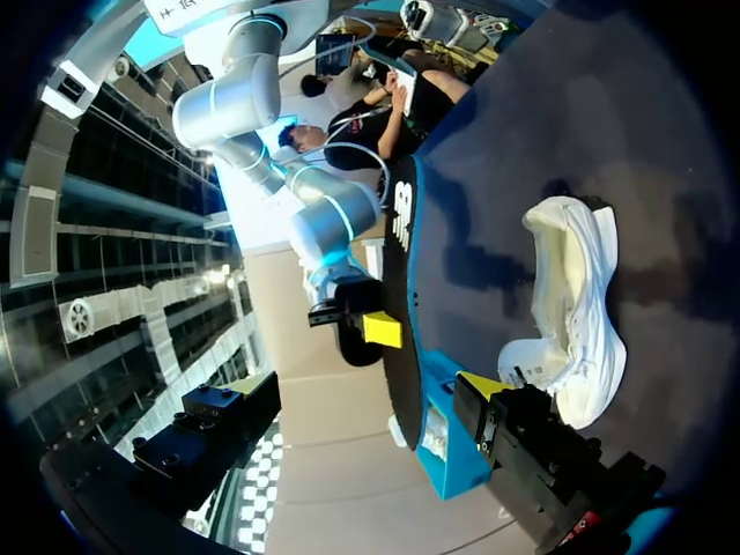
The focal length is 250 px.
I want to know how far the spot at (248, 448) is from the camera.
Close to 68 mm.
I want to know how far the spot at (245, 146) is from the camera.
Close to 391 mm.
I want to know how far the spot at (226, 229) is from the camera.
Close to 6962 mm.
